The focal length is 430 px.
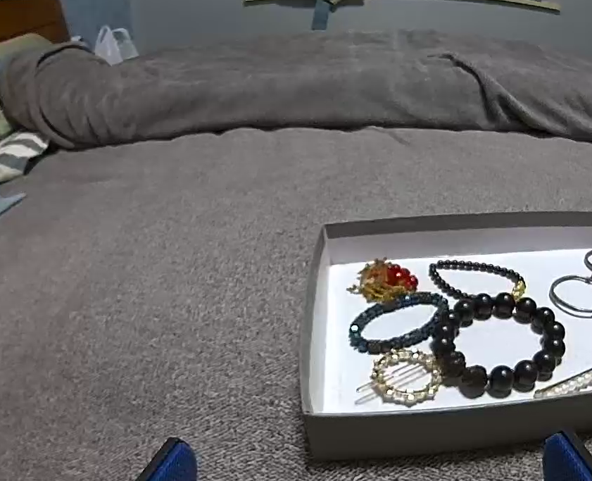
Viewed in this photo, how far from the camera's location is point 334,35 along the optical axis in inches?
46.31

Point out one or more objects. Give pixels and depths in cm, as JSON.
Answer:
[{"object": "bed cover", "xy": [160, 304], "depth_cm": 32.2}]

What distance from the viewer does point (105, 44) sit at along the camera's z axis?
1776mm

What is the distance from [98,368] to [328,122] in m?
0.565

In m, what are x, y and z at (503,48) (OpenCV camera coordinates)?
(0.568, -0.591, 1.081)

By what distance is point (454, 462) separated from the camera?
0.169 m

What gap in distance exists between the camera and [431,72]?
0.699 m

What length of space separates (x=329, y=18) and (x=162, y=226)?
1960 millimetres

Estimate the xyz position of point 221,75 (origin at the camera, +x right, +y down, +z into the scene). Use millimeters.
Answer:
(-161, -340, 842)

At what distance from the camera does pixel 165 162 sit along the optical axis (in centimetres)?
66.5

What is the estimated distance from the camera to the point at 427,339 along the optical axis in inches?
9.84

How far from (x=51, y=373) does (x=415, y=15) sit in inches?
87.83

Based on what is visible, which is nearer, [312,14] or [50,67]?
[50,67]

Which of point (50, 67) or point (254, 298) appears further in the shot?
point (50, 67)

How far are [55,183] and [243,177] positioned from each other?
392mm

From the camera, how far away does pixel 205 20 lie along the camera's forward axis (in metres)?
2.077

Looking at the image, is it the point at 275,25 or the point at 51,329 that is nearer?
the point at 51,329

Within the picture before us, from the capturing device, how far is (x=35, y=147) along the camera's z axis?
85.4 centimetres
